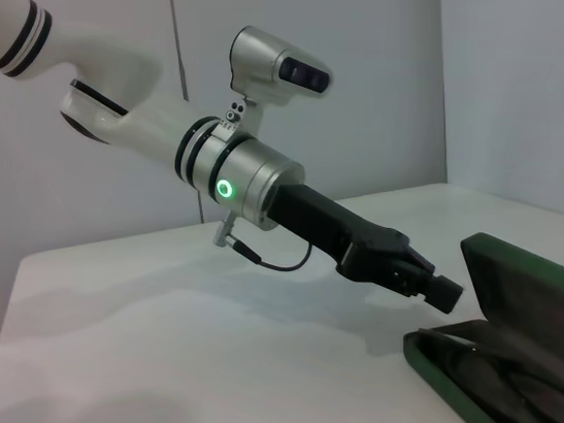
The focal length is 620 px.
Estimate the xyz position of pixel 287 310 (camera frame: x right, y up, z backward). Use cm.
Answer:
(0.5, -9.1, -57.8)

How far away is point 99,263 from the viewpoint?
2.479 ft

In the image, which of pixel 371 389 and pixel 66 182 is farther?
pixel 66 182

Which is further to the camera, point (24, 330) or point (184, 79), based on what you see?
point (184, 79)

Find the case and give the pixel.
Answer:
(544, 293)

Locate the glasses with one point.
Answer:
(529, 395)

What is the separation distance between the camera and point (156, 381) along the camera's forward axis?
0.478 metres

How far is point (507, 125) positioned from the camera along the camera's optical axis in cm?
82.7

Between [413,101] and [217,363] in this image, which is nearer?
[217,363]

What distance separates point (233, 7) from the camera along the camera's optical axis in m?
0.830

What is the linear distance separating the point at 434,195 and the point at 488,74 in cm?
18.9

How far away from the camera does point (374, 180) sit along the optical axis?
3.175 ft

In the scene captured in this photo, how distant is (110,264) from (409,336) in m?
0.406

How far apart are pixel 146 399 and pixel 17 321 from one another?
227mm

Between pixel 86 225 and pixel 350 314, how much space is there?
0.431 m

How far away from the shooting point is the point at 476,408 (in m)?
0.386

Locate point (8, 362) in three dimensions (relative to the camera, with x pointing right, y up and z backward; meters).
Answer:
(-0.227, -0.126, -0.534)

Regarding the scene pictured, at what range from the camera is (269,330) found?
54.1 centimetres

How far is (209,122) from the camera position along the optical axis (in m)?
0.484
